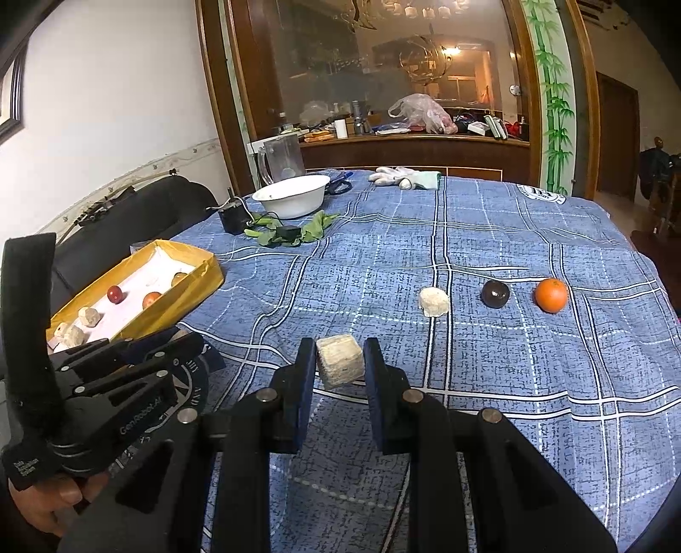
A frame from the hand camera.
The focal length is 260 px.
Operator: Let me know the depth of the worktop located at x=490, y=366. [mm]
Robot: approx. 167 millimeters
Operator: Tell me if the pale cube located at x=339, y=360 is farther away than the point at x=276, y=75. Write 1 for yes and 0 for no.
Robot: 0
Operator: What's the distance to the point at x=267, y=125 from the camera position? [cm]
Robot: approx. 114.4 centimeters
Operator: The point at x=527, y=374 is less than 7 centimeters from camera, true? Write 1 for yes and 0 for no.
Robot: 0
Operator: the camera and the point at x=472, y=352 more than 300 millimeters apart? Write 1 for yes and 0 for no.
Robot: 0
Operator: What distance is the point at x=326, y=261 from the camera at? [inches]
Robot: approx. 11.4 inches
